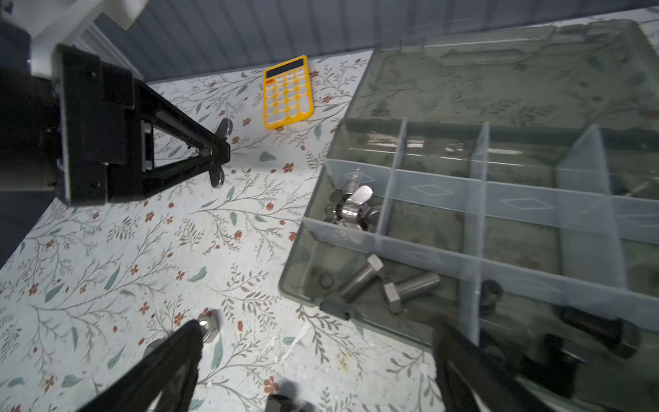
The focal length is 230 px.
Suppose the stored wing nuts at (351, 209) and the yellow calculator at (288, 93) traded spots. Would the stored wing nuts at (351, 209) then be nearer the camera than the yellow calculator at (288, 93)? Answer: No.
If I tell someone to run a cable straight from the camera to one object, which needs less cable, the stored wing nuts at (351, 209) or the yellow calculator at (288, 93)? Answer: The stored wing nuts.
